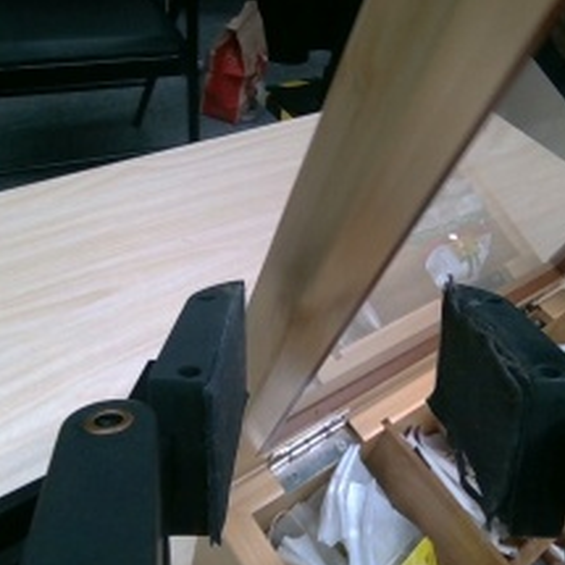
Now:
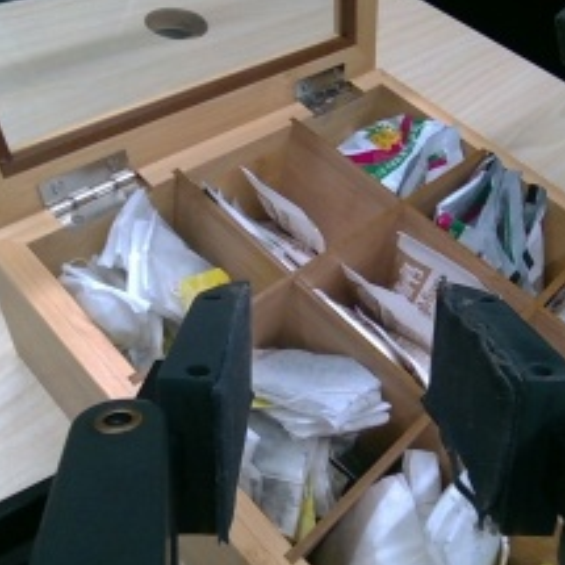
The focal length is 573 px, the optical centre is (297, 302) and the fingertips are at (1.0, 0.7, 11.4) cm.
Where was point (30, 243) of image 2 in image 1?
[255, 512]
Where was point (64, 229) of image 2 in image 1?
[284, 494]
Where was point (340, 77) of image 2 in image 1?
[533, 303]
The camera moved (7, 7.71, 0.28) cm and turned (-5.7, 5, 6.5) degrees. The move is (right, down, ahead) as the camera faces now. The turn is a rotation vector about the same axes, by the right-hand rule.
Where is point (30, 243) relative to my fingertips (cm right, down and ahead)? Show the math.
In image 1: (255, 512)
Lens distortion: small
Without the rotation = (255, 512) rotated by (5.7, -5, -6.5) degrees = (227, 457)
Disparity in y = 457 - 243 = 214 px
Pixels from centre = 457 - 302 = 155 px
Depth = (focal length * move down - pixels from centre * move ahead) / disparity = (573 * 7.71 - 155 * 0.28) / 214 = (4417.83 - 43.4) / 214 = 4374.43 / 214 = 20.4 cm
Right of the camera = (x - centre x) * depth / focal length = (30 - 297) * 20.4 / 573 = -9.5 cm
Down from the camera = (y - centre y) * depth / focal length = (243 - 302) * 20.4 / 573 = -2.1 cm
From the fingertips = (right, down, depth) - fingertips = (-9.5, -2.1, 20.4) - (1.0, 0.7, 11.4) = (-10.5, -2.8, 9.0) cm
Is that point where the fingertips would close? no
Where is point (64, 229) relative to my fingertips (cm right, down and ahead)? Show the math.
In image 1: (284, 494)
Lens distortion: small
Without the rotation = (284, 494) rotated by (5.7, -5, -6.5) degrees = (253, 436)
Disparity in y = 436 - 229 = 207 px
Pixels from centre = 436 - 302 = 134 px
Depth = (focal length * move down - pixels from centre * move ahead) / disparity = (573 * 7.71 - 134 * 0.28) / 207 = (4417.83 - 37.52) / 207 = 4380.31 / 207 = 21.2 cm
Right of the camera = (x - centre x) * depth / focal length = (64 - 297) * 21.2 / 573 = -8.6 cm
Down from the camera = (y - centre y) * depth / focal length = (229 - 302) * 21.2 / 573 = -2.7 cm
From the fingertips = (right, down, depth) - fingertips = (-8.6, -2.7, 21.2) - (1.0, 0.7, 11.4) = (-9.6, -3.4, 9.8) cm
Is that point where the fingertips would close? no
